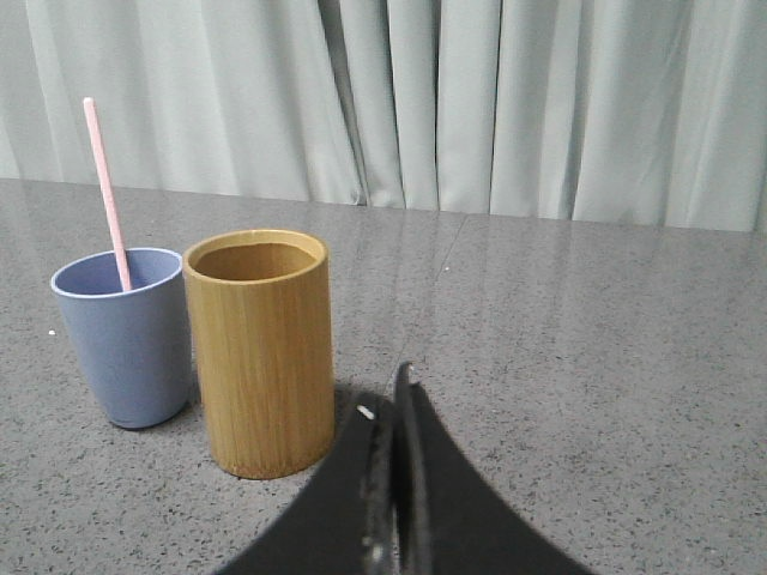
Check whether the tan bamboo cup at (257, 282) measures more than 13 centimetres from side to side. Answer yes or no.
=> No
